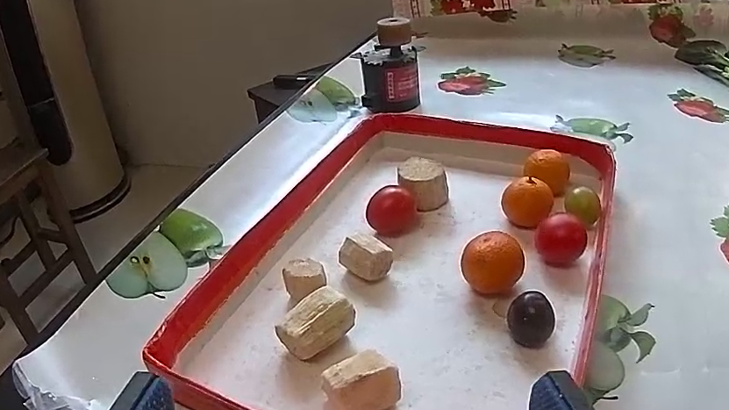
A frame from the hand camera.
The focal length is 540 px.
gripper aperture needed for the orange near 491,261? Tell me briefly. In reality, the orange near 491,261 is 36 mm wide.
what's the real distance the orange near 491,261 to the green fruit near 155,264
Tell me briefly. The orange near 491,261 and the green fruit near 155,264 are 214 mm apart.
